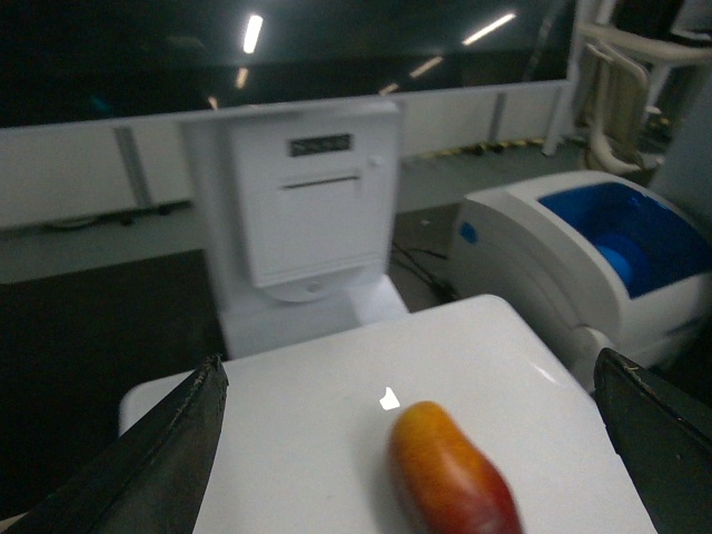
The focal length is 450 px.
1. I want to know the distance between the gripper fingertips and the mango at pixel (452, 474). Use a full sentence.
Measured at the fingertips, my distance to the mango at pixel (452, 474) is 18.1 cm.
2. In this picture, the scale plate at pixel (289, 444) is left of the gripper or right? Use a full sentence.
Compared with the jaws, the scale plate at pixel (289, 444) is off to the left.
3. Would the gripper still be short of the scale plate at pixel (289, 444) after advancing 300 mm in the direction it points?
No
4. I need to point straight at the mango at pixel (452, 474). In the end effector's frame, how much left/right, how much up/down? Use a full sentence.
Aligning the claw with the mango at pixel (452, 474) in the gripper's own frame takes 4.0 cm to the right and 15.5 cm down.
